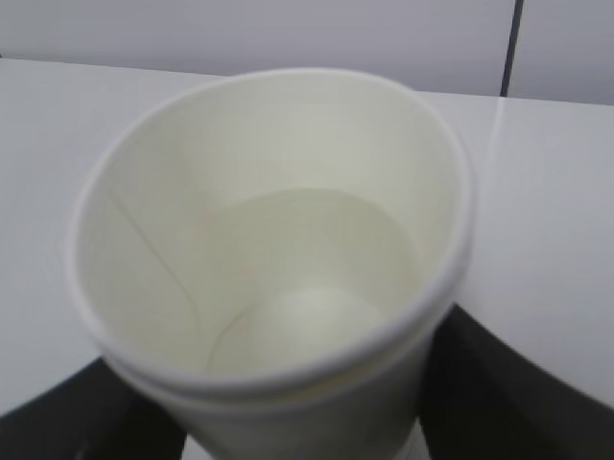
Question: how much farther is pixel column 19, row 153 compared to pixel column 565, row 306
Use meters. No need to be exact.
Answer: 0.11 m.

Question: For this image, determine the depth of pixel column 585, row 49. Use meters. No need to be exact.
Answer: 0.25 m.

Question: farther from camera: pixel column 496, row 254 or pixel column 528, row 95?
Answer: Pixel column 528, row 95.

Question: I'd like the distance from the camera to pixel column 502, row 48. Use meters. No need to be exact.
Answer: 0.26 m.

